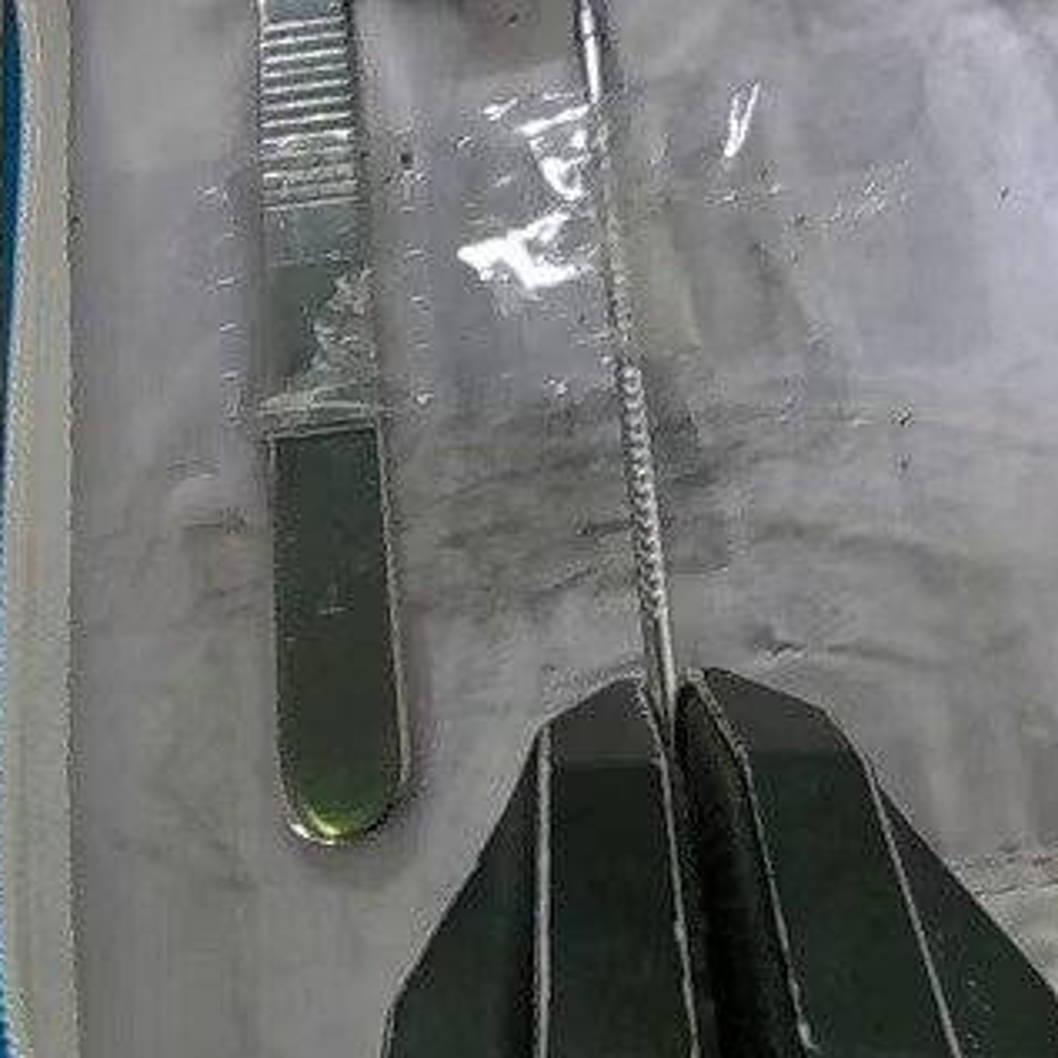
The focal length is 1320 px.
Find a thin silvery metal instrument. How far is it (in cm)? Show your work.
Pixel: (335, 639)
Endpoints: (264, 343), (371, 337)
Size in the image = √((371 - 264)² + (343 - 337)²) = 107 px
True size ≈ 1.0 cm
Depth = focal length × true size / size in the image = 1320 × 1.0 / 107 = 12.3 cm
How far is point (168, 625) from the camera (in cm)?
11.8
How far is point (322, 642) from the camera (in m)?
0.116
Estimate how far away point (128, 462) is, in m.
0.123
